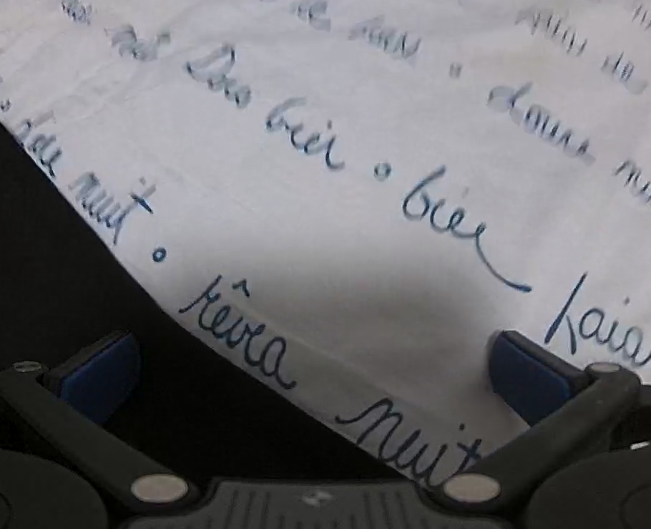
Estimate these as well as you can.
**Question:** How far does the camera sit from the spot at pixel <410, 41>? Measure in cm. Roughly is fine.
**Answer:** 22 centimetres

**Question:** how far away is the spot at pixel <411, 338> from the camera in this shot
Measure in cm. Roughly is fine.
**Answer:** 15 centimetres

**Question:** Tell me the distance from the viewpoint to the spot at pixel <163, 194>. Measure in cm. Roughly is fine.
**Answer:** 18 centimetres

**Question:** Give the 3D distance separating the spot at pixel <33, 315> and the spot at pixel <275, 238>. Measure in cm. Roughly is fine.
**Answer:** 8 centimetres

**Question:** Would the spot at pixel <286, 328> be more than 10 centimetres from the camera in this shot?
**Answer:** Yes

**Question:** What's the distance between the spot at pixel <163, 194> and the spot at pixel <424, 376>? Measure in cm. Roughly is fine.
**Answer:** 11 centimetres

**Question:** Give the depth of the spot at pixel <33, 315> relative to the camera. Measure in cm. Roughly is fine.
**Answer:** 15 centimetres

